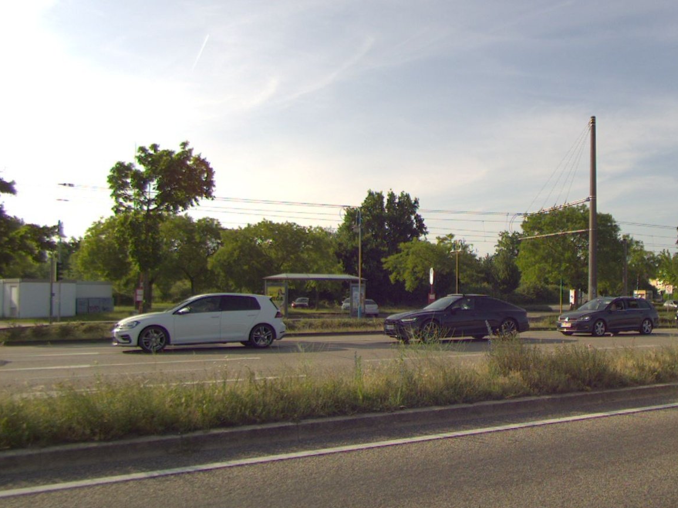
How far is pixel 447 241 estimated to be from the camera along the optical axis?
5157 centimetres

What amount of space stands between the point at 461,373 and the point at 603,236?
45.3 meters

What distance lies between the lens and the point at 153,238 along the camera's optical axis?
71.1 ft

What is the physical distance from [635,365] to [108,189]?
20.1 m

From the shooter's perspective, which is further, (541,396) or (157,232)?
(157,232)

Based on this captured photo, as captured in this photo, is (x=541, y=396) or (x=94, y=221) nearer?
(x=541, y=396)

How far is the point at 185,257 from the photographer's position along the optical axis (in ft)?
173

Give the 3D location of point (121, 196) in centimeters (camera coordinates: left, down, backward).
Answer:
(727, -185, -2112)

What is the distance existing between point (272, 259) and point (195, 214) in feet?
40.8

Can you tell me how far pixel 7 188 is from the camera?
2400 centimetres

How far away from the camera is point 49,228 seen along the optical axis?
82.3 ft

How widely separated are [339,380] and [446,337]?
12.9 metres

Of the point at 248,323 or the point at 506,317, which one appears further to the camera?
the point at 506,317

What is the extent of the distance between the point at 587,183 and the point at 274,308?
77.7 ft

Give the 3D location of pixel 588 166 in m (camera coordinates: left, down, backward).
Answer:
(-14.60, -4.94, -32.44)

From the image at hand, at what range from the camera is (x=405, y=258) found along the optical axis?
51.6m

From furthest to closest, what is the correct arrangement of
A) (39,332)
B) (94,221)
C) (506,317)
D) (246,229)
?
1. (94,221)
2. (246,229)
3. (39,332)
4. (506,317)

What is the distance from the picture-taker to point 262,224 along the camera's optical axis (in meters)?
45.6

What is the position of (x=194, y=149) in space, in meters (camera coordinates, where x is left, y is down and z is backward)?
(4.96, -3.49, -21.51)

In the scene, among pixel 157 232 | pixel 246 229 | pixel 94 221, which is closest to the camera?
pixel 157 232

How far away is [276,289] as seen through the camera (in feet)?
126

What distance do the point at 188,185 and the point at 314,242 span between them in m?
27.0

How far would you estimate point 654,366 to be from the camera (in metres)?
4.19
